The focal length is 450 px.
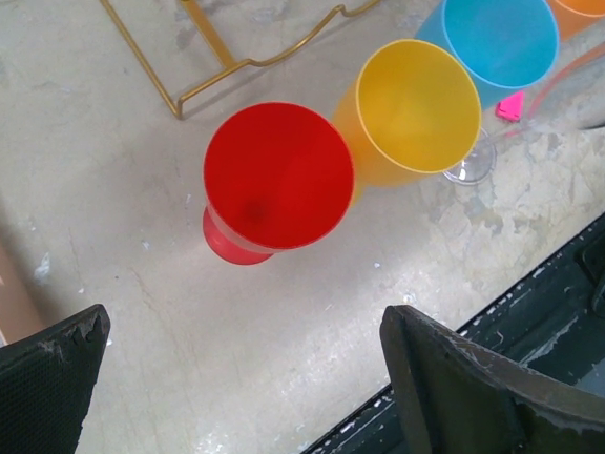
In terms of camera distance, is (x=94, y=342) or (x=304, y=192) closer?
(x=94, y=342)

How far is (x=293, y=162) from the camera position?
300 mm

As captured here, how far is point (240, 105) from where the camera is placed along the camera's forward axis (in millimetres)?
418

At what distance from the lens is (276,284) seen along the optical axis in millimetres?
404

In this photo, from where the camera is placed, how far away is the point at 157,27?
1.338 feet

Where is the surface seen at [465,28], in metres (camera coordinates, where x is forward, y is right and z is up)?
(0.348, 0.122, 0.149)

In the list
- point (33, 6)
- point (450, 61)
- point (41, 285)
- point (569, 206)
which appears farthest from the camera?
point (569, 206)

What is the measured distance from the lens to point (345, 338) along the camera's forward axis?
41.3 centimetres

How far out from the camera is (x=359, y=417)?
40.4cm

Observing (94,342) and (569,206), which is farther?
(569,206)

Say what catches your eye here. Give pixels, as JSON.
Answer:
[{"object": "red glass", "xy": [277, 174]}]

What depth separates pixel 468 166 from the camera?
47.1 centimetres

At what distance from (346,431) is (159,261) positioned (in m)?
0.223

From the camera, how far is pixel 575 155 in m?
0.509

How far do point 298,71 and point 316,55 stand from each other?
0.026m

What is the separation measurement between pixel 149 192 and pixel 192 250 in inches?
2.46

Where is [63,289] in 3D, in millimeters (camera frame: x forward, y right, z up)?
(357, -196, -51)

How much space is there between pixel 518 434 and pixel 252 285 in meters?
0.331
